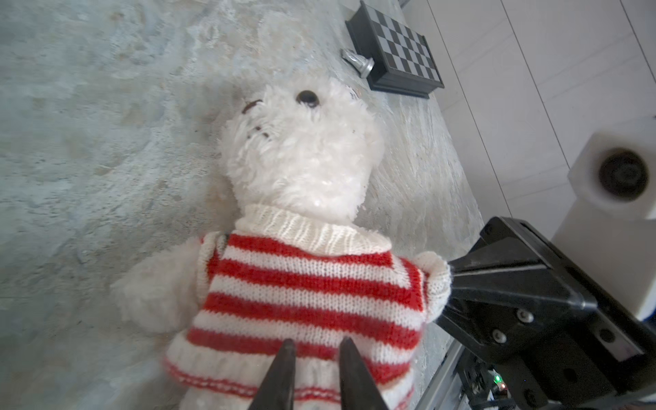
does the white teddy bear located at column 301, row 160 exceed 7 centimetres in distance from the camera
(Y/N)

Y.

If I'm looking through this camera, how far away is the red-and-white striped sweater located at column 309, row 284? Round it.

Approximately 12 centimetres.

The small chessboard located at column 397, row 60 — depth? Round it.

Approximately 41 centimetres.

What's the distance between the small chessboard located at column 397, row 60 and the red-and-white striped sweater located at column 309, row 284? Round it.

Approximately 44 centimetres.

the depth at pixel column 352, row 392? Round it.

Approximately 6 centimetres.

Could you estimate how far pixel column 131, row 255 is from the camera? Round it.

Approximately 15 centimetres.

closer to camera: pixel column 440, row 187 or pixel column 100, row 375?

Pixel column 100, row 375.

